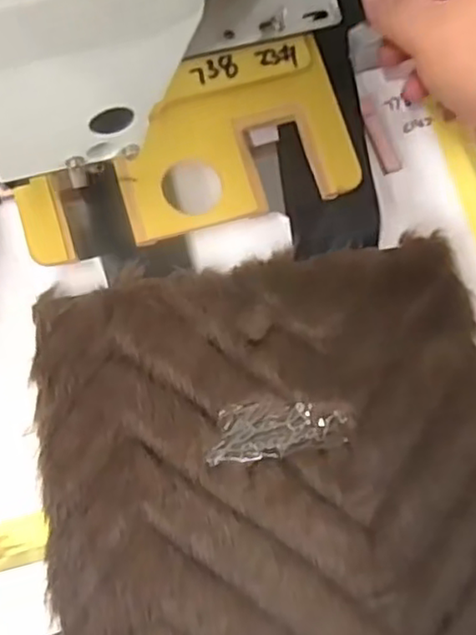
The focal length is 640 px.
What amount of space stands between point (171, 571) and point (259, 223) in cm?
19.2

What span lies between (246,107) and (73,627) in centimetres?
28.2

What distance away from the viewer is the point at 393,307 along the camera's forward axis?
0.34 metres

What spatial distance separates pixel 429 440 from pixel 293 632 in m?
0.12

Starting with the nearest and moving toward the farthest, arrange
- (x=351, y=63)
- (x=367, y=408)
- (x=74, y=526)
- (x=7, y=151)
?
(x=7, y=151), (x=74, y=526), (x=367, y=408), (x=351, y=63)

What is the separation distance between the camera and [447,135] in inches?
15.71

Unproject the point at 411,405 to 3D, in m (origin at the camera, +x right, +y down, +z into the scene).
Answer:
(0.087, 0.046, 0.333)

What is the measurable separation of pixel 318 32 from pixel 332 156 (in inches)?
2.89

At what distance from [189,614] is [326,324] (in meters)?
0.16

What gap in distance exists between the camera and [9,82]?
212 millimetres

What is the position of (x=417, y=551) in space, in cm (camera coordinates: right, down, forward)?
(8.8, 11.6, 31.7)

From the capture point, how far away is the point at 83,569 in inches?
11.38

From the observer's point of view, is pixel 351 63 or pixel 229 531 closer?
pixel 229 531

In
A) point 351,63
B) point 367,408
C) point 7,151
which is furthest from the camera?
point 351,63

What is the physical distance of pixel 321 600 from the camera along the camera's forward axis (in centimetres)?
30.4

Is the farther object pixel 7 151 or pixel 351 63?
pixel 351 63

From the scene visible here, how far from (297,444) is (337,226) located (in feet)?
0.40

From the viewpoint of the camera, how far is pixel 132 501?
0.990 feet

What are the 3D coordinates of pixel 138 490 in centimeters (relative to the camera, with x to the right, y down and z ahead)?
(-4.9, 8.5, 30.2)

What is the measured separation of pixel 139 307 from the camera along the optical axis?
0.32 meters

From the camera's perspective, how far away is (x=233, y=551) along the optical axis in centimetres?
30.3

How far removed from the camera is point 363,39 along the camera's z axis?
1.334ft

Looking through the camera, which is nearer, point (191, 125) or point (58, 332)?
point (58, 332)
